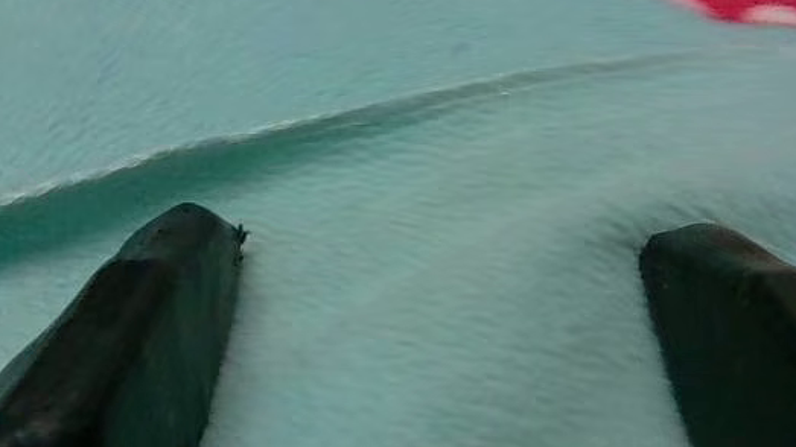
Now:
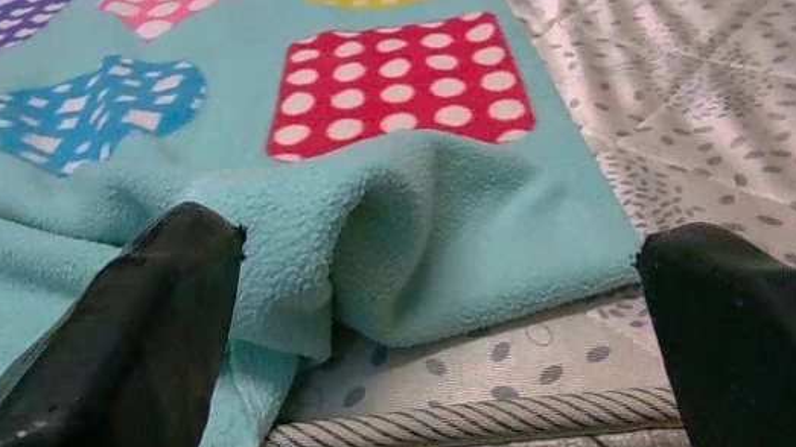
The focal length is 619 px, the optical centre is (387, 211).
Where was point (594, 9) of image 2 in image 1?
out of view
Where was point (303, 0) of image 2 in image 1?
out of view
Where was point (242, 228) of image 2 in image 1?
on the gripper
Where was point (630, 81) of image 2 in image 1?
out of view
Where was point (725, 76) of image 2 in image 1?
out of view
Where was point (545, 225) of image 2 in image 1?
out of view
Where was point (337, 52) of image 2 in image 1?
out of view
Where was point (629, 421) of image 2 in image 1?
out of view
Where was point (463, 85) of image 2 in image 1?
out of view
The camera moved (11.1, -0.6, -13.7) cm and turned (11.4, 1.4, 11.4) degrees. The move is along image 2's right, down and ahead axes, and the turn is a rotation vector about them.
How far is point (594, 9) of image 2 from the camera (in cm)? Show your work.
In image 1: out of view, so can't triangulate
Depth by eye ≈ 40.2 cm
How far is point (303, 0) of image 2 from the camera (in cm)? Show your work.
In image 1: out of view, so can't triangulate
Depth by eye ≈ 45.7 cm
